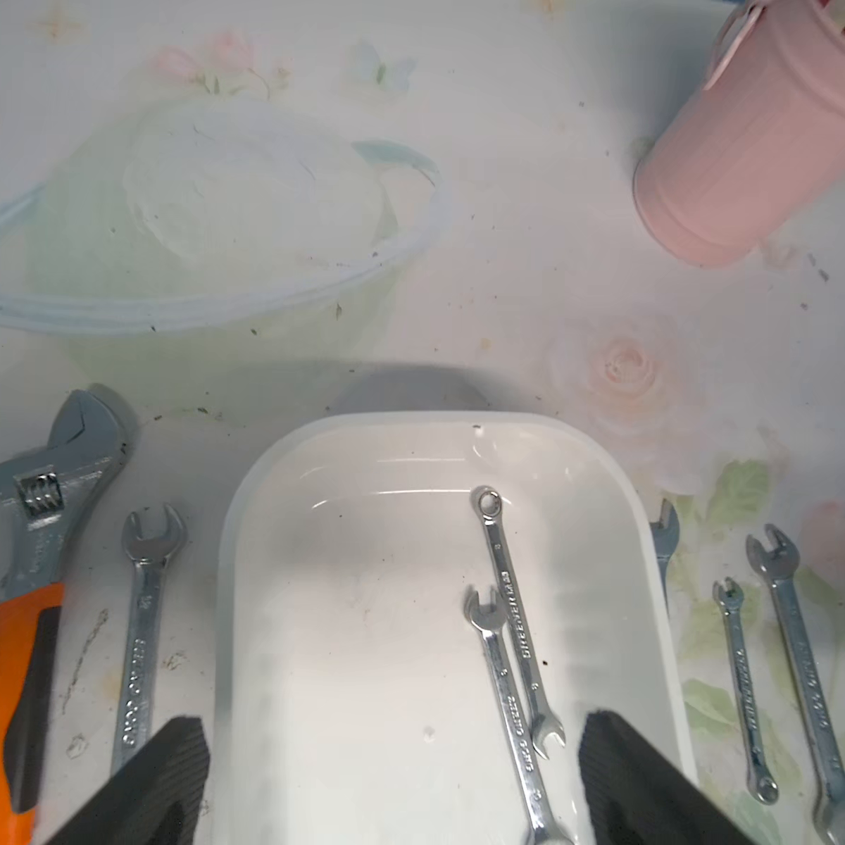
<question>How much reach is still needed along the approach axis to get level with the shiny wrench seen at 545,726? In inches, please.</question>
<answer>3 in</answer>
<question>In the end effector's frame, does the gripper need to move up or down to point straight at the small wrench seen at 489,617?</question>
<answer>down</answer>
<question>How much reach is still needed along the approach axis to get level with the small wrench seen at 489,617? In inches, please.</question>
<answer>4 in</answer>
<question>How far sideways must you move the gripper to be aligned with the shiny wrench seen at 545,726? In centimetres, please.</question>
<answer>right: 7 cm</answer>
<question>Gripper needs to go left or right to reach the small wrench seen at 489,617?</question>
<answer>right</answer>
